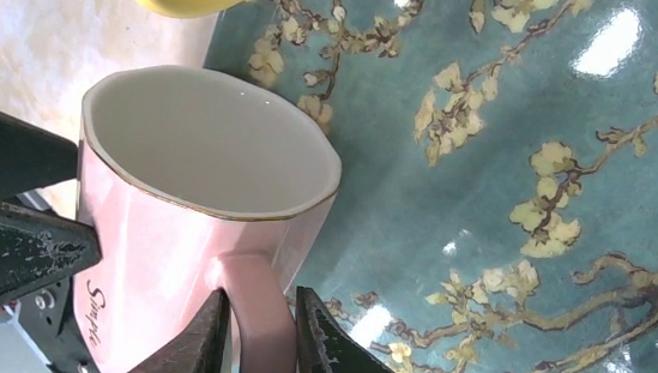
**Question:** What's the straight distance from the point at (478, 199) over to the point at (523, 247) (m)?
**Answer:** 0.020 metres

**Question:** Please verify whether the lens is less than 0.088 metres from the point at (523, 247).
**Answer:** Nope

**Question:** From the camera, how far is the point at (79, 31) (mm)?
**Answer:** 257 millimetres

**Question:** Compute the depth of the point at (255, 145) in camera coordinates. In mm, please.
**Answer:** 164 millimetres

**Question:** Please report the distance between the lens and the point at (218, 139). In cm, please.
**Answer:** 16.2 centimetres

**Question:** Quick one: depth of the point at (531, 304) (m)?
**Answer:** 0.168 metres

